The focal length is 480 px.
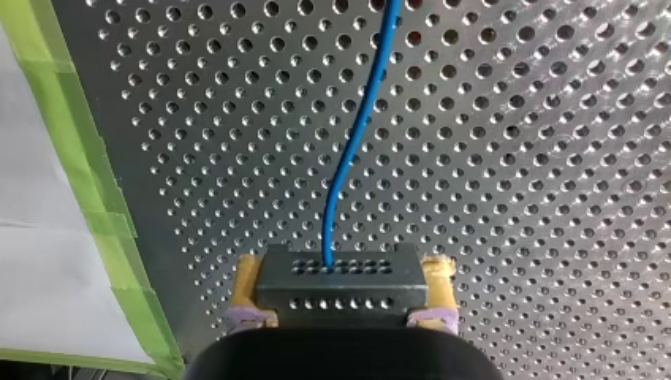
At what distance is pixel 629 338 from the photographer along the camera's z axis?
39.0cm

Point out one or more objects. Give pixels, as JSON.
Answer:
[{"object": "black connector", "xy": [341, 274]}, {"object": "blue cable", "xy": [353, 143]}]

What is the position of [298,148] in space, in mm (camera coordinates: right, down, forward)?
(-27, -38, 326)

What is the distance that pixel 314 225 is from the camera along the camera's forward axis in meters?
0.367

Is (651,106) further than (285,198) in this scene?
No

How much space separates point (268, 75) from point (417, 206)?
139 mm

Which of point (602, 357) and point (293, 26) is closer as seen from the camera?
point (293, 26)

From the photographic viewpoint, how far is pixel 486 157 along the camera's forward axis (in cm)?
30.9

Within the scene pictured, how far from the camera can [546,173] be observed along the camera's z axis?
310mm

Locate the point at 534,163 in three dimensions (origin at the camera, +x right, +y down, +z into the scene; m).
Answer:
(0.126, -0.025, 0.307)

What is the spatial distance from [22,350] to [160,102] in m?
0.420

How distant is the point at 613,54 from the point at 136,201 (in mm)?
340

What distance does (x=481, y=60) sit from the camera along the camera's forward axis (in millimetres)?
272

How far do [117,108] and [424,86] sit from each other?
0.207 m

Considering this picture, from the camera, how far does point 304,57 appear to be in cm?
28.6

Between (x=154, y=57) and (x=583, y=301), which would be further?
(x=583, y=301)

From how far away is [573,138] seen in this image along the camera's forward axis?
11.54 inches

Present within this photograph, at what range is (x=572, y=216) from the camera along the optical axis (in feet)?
1.073
